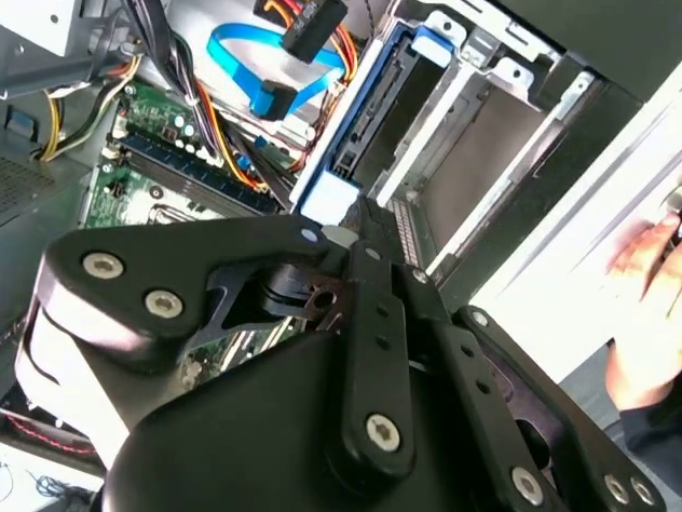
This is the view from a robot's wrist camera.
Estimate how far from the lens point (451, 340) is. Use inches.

Approximately 3.9 inches

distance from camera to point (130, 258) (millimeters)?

Approximately 78 millimeters

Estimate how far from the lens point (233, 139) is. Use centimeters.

Approximately 29.0 centimeters

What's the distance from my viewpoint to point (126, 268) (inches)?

Approximately 3.0 inches

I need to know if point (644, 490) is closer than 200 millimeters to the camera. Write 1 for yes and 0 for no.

1

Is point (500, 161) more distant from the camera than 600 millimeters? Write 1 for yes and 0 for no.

0

